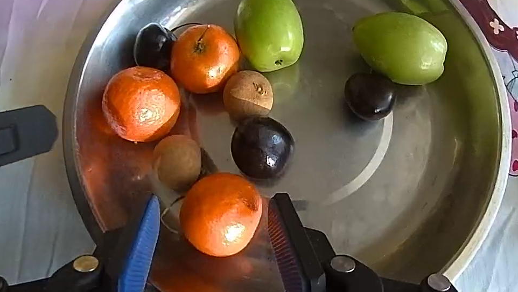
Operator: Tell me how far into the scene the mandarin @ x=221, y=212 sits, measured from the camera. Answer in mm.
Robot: Approximately 127 mm.
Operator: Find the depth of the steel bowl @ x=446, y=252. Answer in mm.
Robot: It's roughly 108 mm from the lens.
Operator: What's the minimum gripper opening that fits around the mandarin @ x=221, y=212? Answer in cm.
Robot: Maybe 3.3 cm.
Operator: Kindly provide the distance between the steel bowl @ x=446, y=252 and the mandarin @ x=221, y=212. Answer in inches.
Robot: Approximately 4.0 in.
